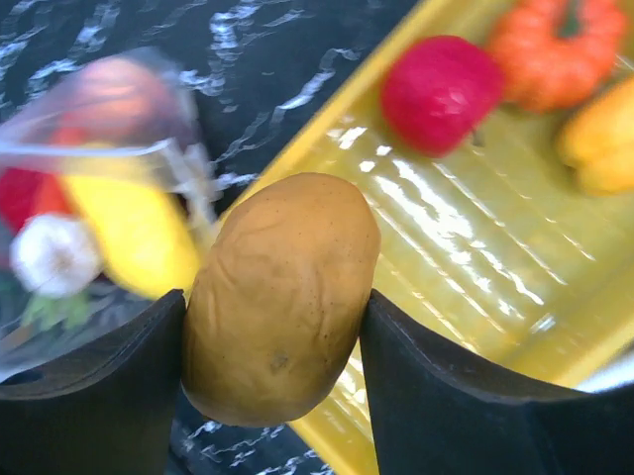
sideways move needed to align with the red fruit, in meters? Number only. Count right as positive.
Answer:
0.111
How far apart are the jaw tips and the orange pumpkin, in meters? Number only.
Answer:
0.262
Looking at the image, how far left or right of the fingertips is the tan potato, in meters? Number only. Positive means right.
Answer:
0.008
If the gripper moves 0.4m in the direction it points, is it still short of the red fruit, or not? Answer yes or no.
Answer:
No.
